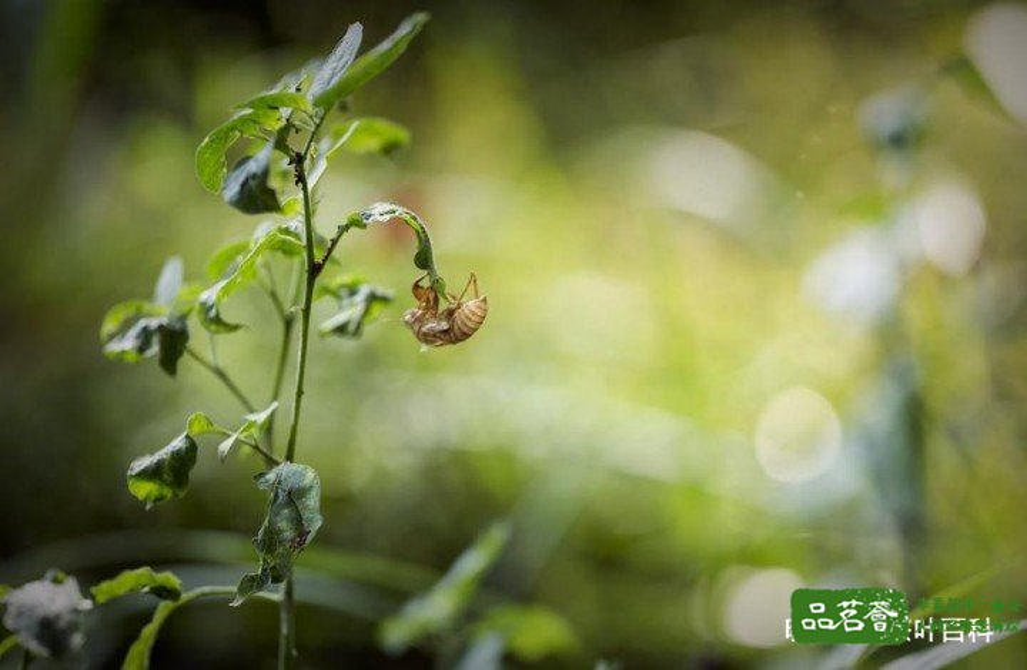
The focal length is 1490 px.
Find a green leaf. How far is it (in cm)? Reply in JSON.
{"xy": [284, 525], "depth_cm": 45.4}
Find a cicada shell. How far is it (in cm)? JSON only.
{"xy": [445, 318], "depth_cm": 51.8}
